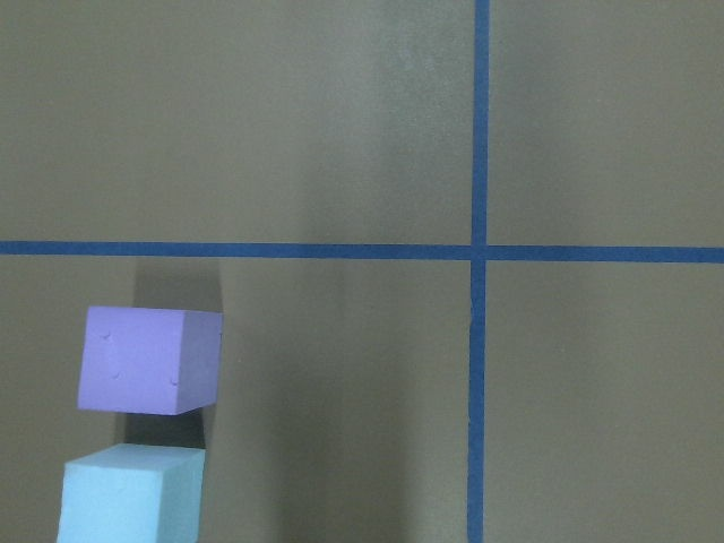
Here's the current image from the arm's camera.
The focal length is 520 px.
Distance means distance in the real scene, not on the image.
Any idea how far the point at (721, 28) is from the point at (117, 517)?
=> Approximately 48.3 centimetres.
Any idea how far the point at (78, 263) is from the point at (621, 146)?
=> Approximately 38.6 centimetres.
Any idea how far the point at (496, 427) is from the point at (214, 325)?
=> Approximately 19.4 centimetres.
